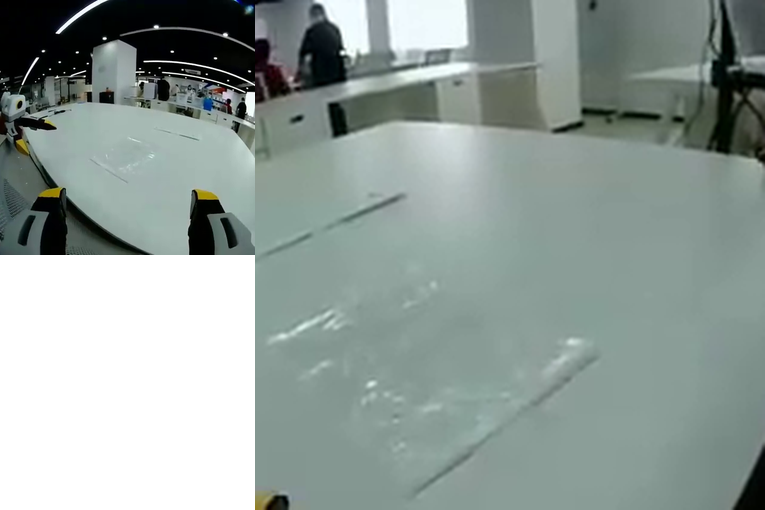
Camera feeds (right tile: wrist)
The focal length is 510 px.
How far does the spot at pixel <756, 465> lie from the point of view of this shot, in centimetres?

Roughly 25.3 cm from the viewpoint.

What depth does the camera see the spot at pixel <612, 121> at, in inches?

The depth is 196.7 in.

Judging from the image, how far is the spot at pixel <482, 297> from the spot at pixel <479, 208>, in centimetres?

It's about 24.4 cm.

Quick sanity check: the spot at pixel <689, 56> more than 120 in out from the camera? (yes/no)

Yes.

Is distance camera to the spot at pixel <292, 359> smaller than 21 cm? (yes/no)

No.

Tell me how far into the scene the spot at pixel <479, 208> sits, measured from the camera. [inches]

It's 27.0 in away.

